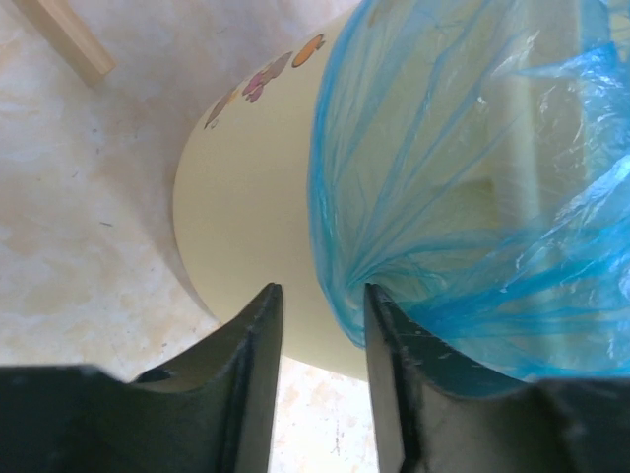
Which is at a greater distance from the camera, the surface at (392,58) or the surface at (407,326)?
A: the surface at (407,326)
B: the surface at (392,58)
B
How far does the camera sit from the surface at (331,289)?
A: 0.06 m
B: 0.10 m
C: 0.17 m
C
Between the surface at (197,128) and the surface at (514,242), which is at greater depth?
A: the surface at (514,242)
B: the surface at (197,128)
B
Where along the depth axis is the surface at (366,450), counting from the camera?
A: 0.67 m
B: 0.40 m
B
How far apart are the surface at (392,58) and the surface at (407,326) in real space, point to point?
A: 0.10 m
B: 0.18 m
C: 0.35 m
A
